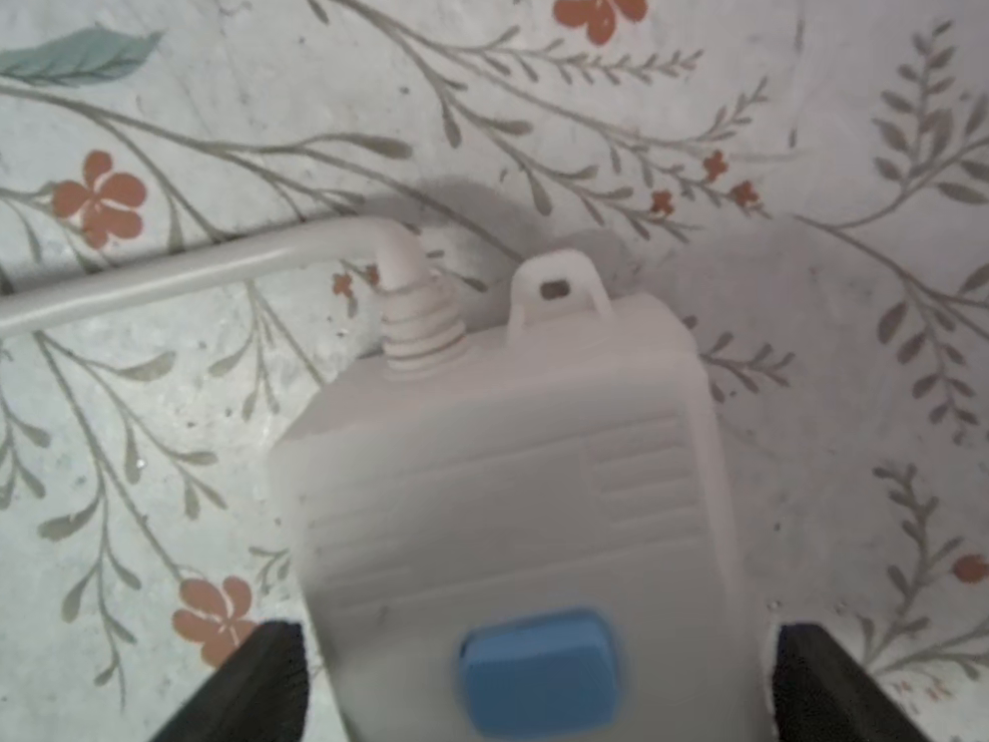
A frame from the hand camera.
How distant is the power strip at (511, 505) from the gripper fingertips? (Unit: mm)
29
